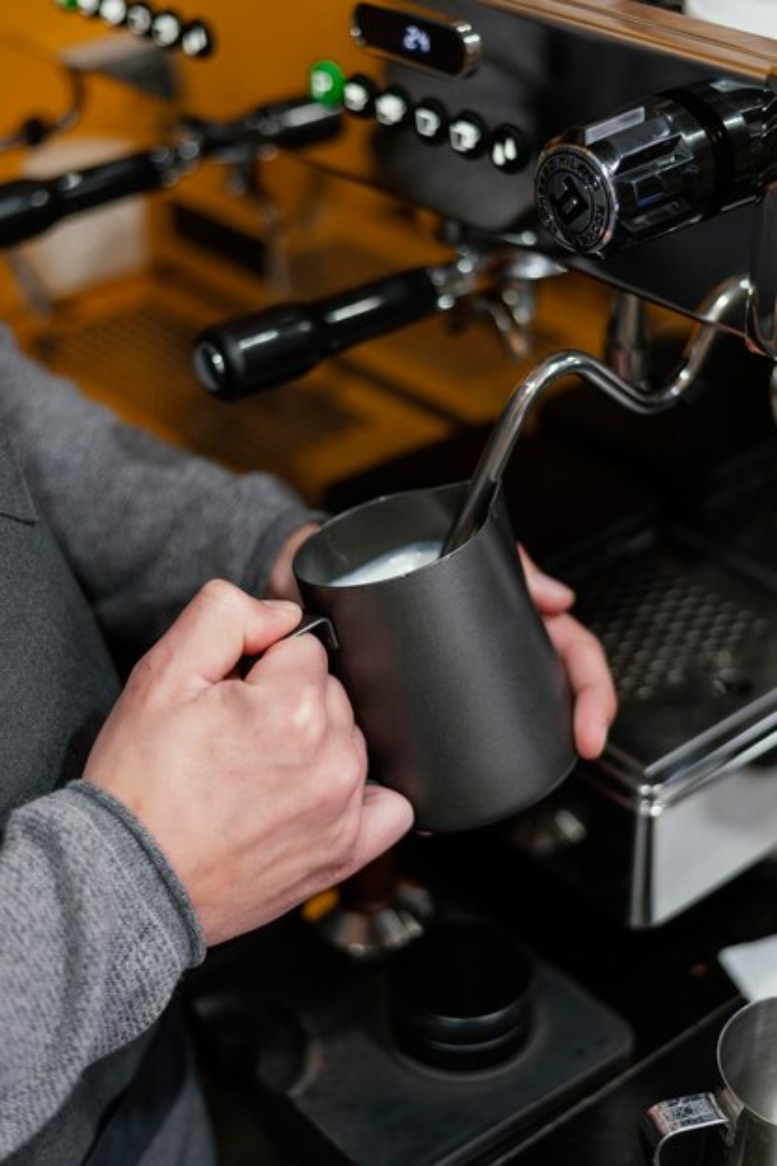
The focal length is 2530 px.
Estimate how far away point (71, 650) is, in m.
1.110
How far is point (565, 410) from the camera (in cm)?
140.1
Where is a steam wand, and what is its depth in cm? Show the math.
Location: (600, 380)
Edges: (440, 552), (746, 291)
Size in pixels = sqrt((746 - 440)^2 + (552 - 291)^2) = 402 px
Actual size: about 16.2 cm
Distance = focal length * actual size / size in pixels = 2530 * 16.2 / 402 = 102.0 cm
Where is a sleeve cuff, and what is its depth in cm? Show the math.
Location: (146, 868)
Edges: (84, 781), (204, 958)
Size in pixels = sqrt((204 - 84)^2 + (958 - 781)^2) = 214 px
Actual size: about 8.0 cm
Distance = focal length * actual size / size in pixels = 2530 * 8.0 / 214 = 94.6 cm
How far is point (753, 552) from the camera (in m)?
1.316
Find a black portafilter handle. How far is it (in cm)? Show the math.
Location: (308, 332)
Edges: (196, 373), (438, 285)
Size in pixels = sqrt((438 - 196)^2 + (373 - 285)^2) = 258 px
Actual size: about 11.4 cm
Distance = focal length * actual size / size in pixels = 2530 * 11.4 / 258 = 111.8 cm
